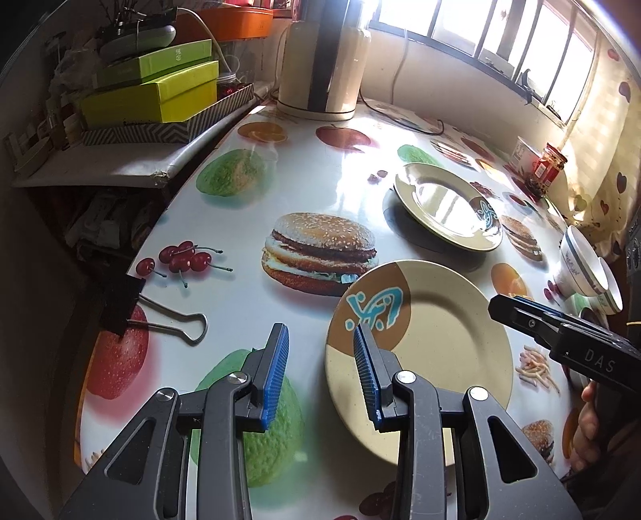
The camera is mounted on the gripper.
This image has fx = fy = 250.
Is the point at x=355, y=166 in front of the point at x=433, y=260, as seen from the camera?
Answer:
no
